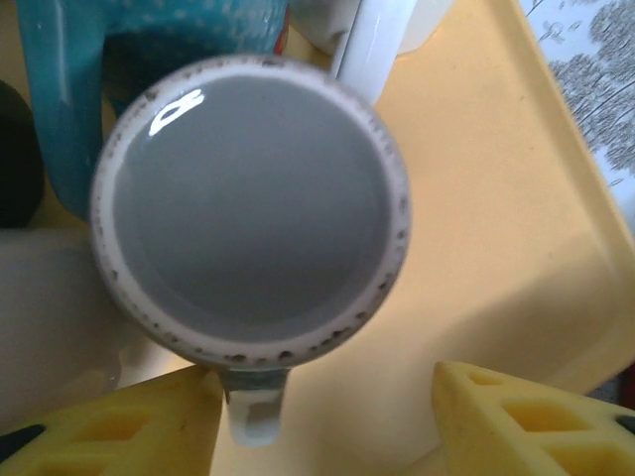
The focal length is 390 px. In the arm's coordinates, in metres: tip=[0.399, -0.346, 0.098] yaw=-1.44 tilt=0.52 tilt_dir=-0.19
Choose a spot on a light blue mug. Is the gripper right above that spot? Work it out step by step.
Light blue mug: pixel (86, 47)
Going straight down, the gripper lands at: (296, 324)
Offset right in the picture ~ -0.052 m
Offset up in the picture ~ 0.073 m
Picture right, in the arm's axes = (cos(yaw), sin(yaw)) = (cos(-1.44), sin(-1.44)) = (0.130, -0.991)
Picture up, in the arm's axes = (-sin(yaw), cos(yaw)) = (0.991, 0.130)
Move = offset right * picture right + offset up * picture up = -0.052 * (0.130, -0.991) + 0.073 * (0.991, 0.130) = (0.066, 0.061) m
Target = tip + move = (0.399, -0.346) + (0.066, 0.061) = (0.465, -0.285) m
Distance to move = sqrt(0.066**2 + 0.061**2) = 0.090 m
Lined up (within 0.02 m)? 0.090 >= 0.02, so no
